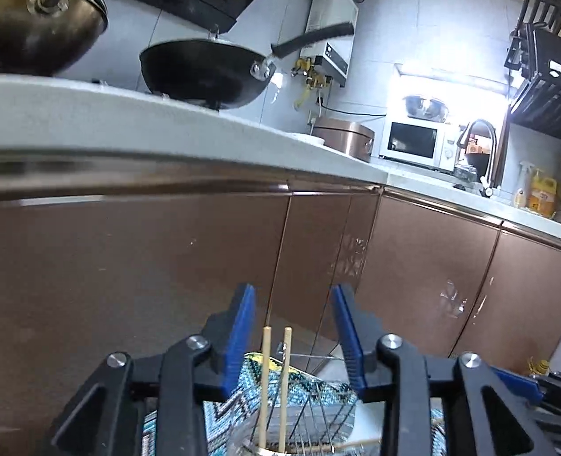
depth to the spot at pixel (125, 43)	552 millimeters
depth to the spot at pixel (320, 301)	691 millimeters
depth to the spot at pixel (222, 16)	689 millimeters
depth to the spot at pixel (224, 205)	300 millimeters
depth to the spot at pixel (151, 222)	227 millimeters
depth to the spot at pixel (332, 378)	964 millimeters
